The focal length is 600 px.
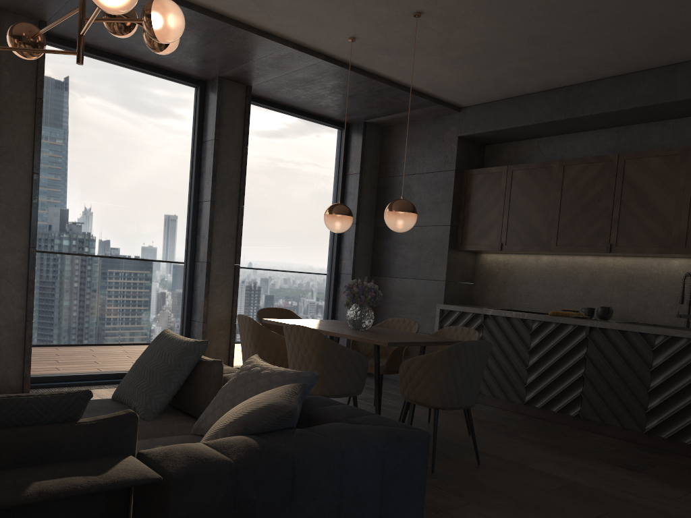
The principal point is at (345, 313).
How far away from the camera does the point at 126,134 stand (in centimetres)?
554

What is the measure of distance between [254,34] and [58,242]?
246 centimetres

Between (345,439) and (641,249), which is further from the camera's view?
(641,249)

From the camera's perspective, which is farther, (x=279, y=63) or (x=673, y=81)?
(x=279, y=63)

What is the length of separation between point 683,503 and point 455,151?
4.15 meters

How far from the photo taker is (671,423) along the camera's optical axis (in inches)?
183

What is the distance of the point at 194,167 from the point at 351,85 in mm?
1745

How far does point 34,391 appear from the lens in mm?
5027

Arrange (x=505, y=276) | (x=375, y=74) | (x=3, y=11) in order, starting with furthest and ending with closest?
(x=505, y=276) > (x=375, y=74) > (x=3, y=11)

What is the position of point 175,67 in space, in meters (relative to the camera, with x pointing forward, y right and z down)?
(5.63, -1.60, -2.32)

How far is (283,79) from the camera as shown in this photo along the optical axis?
5.73 m

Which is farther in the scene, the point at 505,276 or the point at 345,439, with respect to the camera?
the point at 505,276

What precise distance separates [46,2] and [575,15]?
3795 mm

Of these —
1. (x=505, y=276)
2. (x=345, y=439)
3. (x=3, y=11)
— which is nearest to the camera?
(x=345, y=439)

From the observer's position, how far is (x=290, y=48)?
491 cm

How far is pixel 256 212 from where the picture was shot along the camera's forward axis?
652 cm

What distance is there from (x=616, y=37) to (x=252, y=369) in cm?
367

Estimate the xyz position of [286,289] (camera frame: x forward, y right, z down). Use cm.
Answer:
(689, -68, -28)

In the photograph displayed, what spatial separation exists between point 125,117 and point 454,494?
4.45m

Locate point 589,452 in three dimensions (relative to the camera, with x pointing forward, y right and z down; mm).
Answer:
(4449, 1821, 1036)

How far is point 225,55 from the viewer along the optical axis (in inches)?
205

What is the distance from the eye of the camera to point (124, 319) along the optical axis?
569 centimetres

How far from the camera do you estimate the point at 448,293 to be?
256 inches
